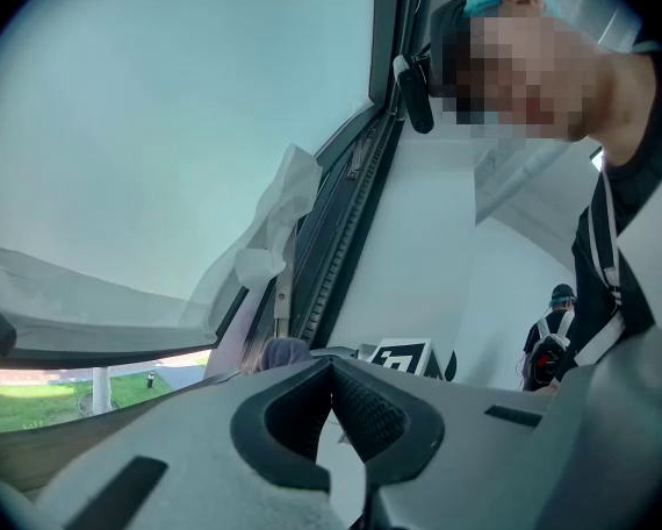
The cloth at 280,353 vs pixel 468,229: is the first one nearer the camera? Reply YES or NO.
YES
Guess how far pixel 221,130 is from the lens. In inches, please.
6.7 in
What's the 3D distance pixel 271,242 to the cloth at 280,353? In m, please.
0.184 m
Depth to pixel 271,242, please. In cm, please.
29.7 cm
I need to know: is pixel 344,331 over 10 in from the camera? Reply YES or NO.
YES
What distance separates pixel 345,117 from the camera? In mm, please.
401 mm
